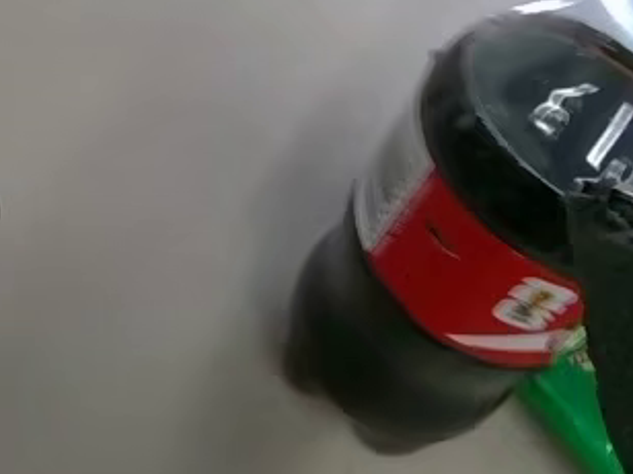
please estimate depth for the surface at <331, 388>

Somewhere near 21 cm.

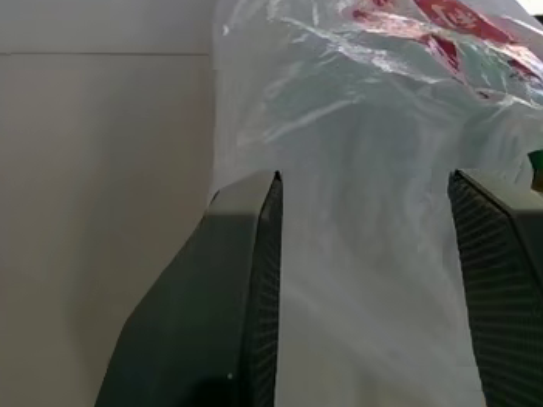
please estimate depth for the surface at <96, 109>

Somewhere near 24 cm.

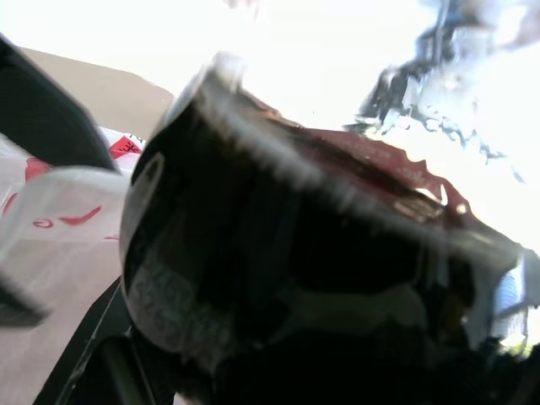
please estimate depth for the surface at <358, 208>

Somewhere near 7 cm.

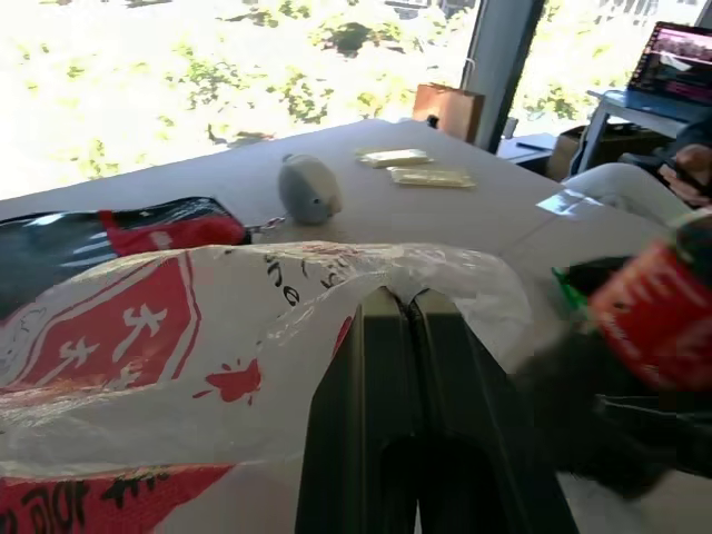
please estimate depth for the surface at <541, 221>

Somewhere near 60 cm.

